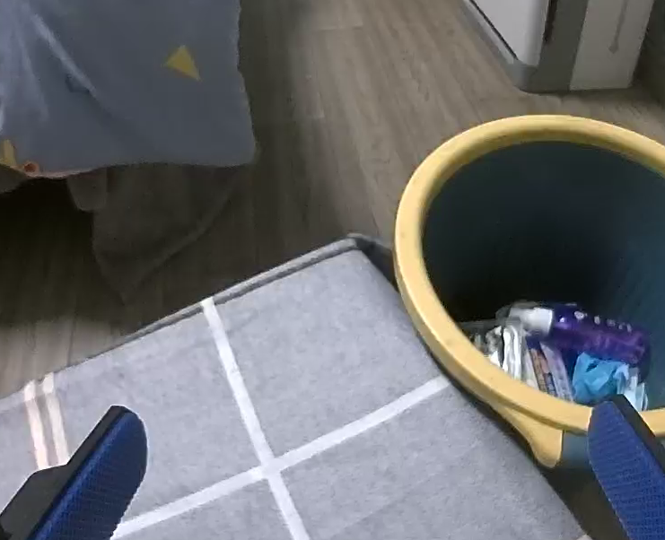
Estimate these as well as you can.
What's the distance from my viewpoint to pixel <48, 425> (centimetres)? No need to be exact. I'd estimate 29cm.
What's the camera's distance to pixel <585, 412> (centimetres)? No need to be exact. It's about 24cm away.
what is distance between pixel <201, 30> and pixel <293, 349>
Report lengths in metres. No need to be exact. About 0.30m.
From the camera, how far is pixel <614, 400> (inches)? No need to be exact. It's about 4in away.
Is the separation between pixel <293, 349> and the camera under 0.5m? yes
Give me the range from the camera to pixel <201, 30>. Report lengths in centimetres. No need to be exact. The depth is 44cm.
